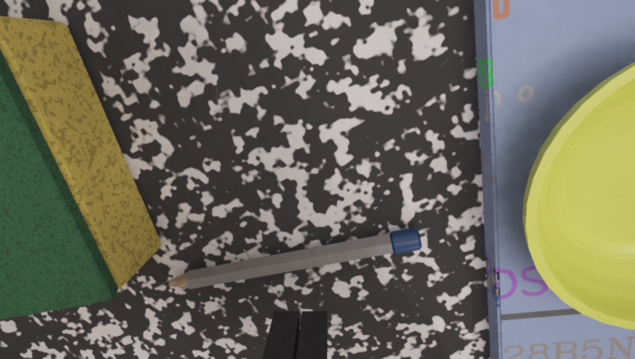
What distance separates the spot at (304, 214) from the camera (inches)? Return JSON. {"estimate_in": 6.1}
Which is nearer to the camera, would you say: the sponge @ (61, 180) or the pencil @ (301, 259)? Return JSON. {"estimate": "sponge"}
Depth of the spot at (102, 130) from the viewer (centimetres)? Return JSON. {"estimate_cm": 14.3}
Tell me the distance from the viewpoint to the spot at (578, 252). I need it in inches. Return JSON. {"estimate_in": 5.1}
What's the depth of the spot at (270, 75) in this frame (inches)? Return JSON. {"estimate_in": 5.4}
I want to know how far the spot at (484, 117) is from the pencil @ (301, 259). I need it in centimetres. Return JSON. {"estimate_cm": 8.9}
